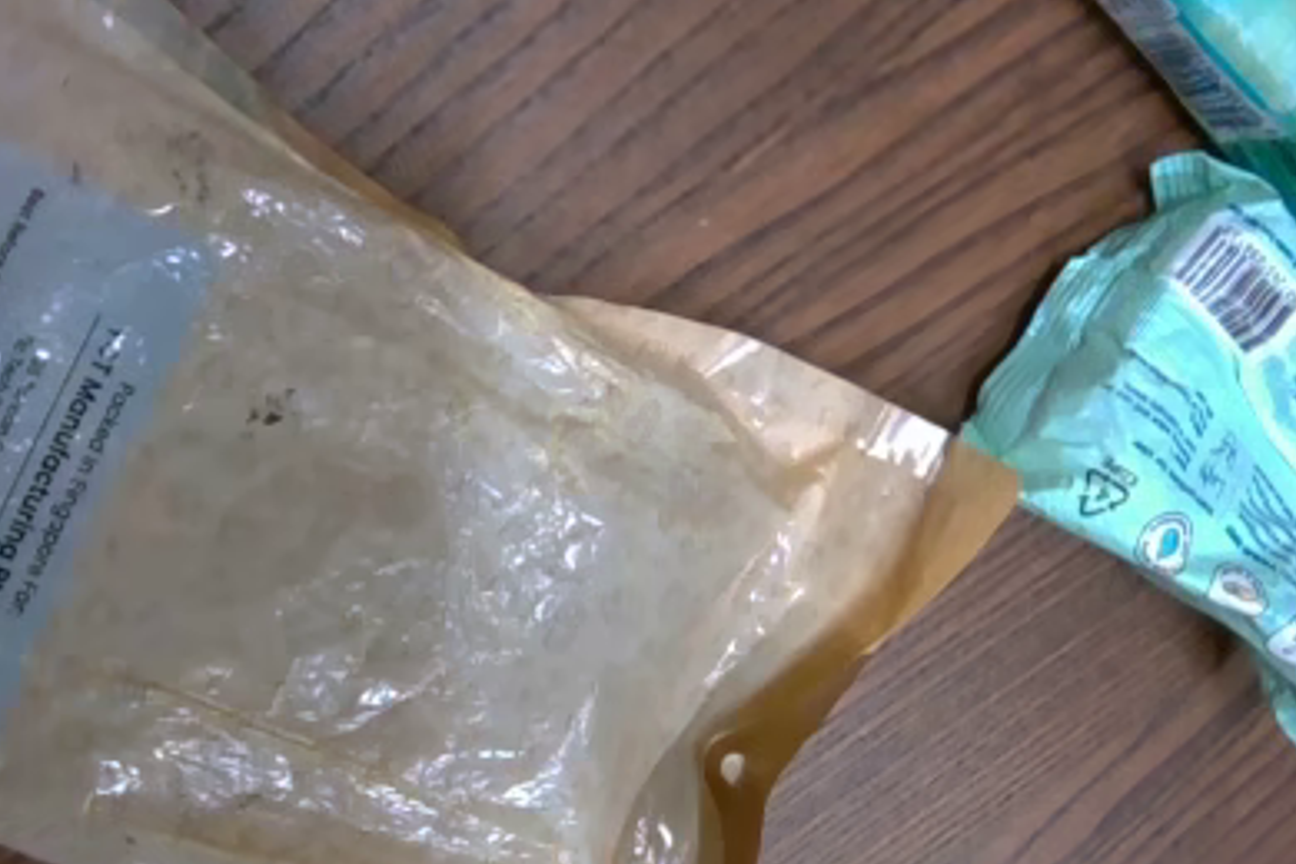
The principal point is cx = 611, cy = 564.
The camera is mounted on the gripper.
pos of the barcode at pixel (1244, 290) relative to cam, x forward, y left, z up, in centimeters (20.2, -12.0, 5.2)
